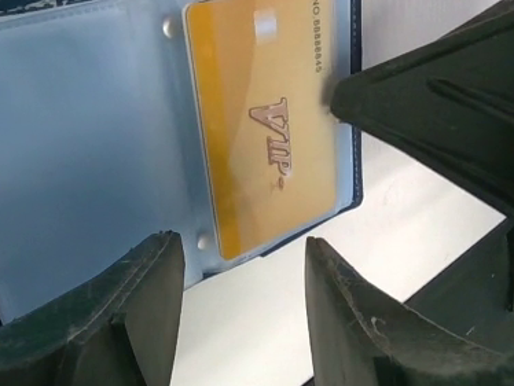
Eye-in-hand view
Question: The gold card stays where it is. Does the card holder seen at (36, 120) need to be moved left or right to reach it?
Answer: Right

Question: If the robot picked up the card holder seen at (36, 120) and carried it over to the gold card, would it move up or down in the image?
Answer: Up

